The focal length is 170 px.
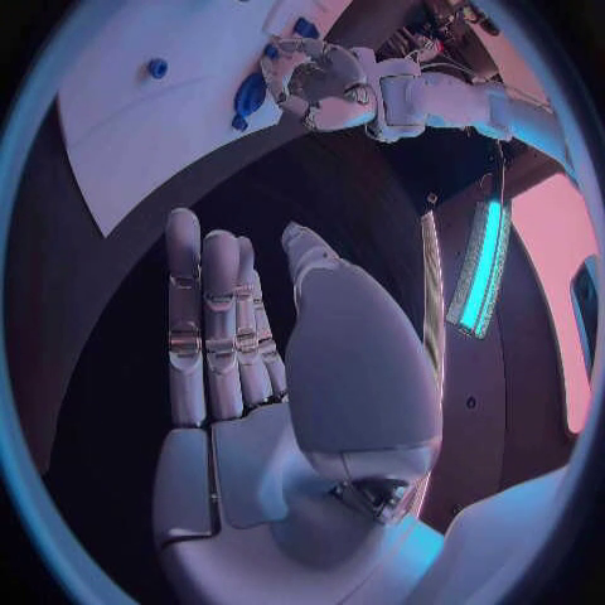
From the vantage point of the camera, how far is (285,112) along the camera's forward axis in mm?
320

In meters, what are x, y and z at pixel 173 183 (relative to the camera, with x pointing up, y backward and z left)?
(0.143, -0.188, 0.189)

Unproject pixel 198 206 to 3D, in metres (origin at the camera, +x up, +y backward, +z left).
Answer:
(0.155, -0.285, 0.202)

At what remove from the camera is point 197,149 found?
17.8cm

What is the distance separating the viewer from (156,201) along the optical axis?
0.176 meters

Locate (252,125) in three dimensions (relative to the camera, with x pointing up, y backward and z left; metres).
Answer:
(0.272, -0.249, 0.088)

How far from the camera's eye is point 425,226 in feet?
6.909

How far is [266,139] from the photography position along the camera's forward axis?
0.349m

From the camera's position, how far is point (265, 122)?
27.6 centimetres

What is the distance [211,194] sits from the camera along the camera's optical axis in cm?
30.1

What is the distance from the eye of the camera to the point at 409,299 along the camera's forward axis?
149.8 centimetres

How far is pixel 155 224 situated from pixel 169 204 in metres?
0.035

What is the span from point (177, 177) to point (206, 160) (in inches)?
2.52

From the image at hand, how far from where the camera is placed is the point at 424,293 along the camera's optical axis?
1847 millimetres
